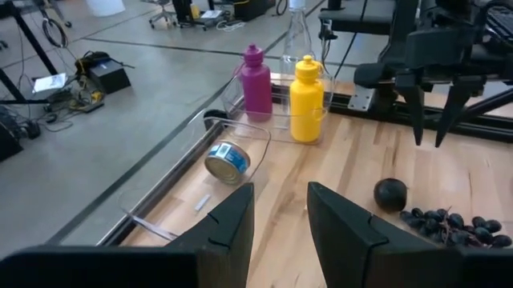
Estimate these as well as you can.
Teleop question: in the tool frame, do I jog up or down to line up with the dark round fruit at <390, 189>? down
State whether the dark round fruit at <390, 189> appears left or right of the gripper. right
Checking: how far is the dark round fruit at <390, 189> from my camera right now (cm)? 43.3
